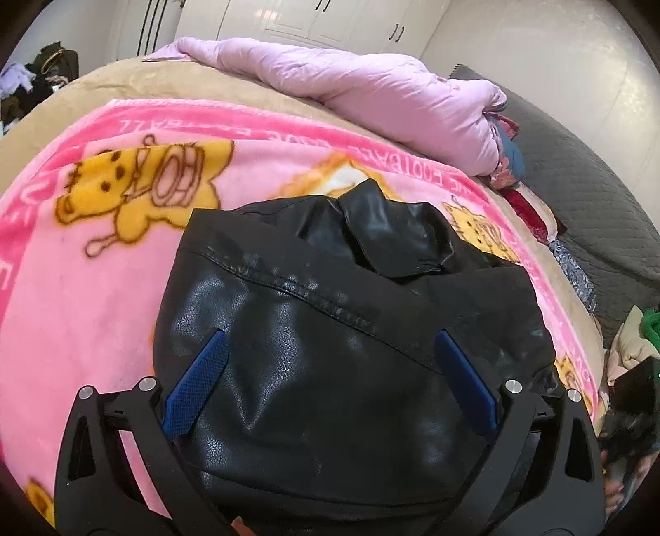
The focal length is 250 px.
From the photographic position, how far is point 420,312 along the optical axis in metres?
0.180

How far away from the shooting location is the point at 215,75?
0.669 metres

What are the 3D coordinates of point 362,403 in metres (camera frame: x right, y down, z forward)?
(0.020, 0.083, 0.133)

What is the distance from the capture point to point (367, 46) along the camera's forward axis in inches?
70.96

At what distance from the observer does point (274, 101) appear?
23.44 inches

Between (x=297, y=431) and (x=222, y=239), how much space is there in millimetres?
136

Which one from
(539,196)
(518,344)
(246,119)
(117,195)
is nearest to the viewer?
(117,195)

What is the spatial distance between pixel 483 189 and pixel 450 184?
1.535 ft

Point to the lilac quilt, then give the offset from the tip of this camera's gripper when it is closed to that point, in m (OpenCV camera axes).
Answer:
[371,95], offset (0.121, -0.514, 0.477)

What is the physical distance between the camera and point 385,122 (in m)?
0.662

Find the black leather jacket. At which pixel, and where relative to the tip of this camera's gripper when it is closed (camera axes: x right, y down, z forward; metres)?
(342, 330), offset (0.009, 0.008, 0.027)

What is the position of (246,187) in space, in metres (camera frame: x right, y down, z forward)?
(-0.096, -0.086, 0.273)

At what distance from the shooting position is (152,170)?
0.220m

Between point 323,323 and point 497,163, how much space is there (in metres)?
1.089

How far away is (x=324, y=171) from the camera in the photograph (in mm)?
359

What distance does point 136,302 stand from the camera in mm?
146

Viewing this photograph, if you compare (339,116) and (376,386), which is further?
(339,116)

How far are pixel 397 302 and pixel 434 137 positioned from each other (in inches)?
26.85

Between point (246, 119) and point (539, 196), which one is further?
point (539, 196)
